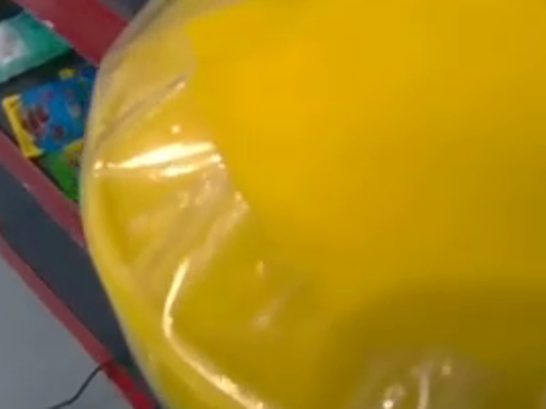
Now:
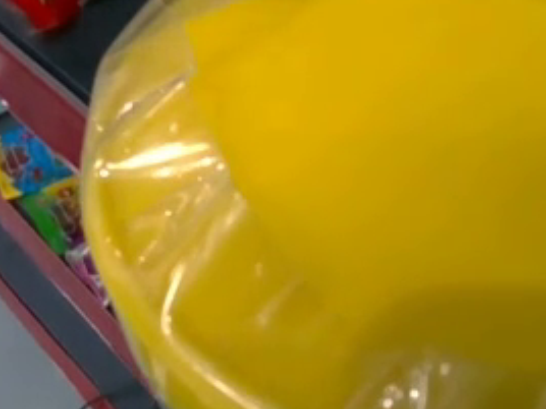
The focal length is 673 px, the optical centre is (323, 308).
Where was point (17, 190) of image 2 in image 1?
[38, 148]
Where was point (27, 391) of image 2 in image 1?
[37, 357]
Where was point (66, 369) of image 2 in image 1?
[76, 335]
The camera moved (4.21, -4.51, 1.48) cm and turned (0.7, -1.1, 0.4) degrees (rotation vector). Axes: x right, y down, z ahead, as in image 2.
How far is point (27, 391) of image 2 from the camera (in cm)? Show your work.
In image 1: (37, 357)
Lens distortion: small
Without the rotation = (37, 357) rotated by (-0.7, 1.1, -0.4) degrees = (52, 367)
Shift in x = 52 - 27 = 25 px
Pixels from centre = 52 - 323 = -271 px
Depth = (focal length * move right - pixels from centre * move ahead) / shift = (673 * 4.21 - (-271) * 1.48) / 25 = (2833.33 - (-401.08)) / 25 = 3234.41 / 25 = 129.4 cm
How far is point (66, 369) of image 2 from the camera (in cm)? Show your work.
In image 1: (76, 335)
Lens distortion: small
Without the rotation = (76, 335) rotated by (-0.7, 1.1, -0.4) degrees = (91, 345)
Shift in x = 91 - 66 = 25 px
Pixels from centre = 91 - 323 = -232 px
Depth = (focal length * move right - pixels from centre * move ahead) / shift = (673 * 4.21 - (-232) * 1.48) / 25 = (2833.33 - (-343.36)) / 25 = 3176.69 / 25 = 127.1 cm
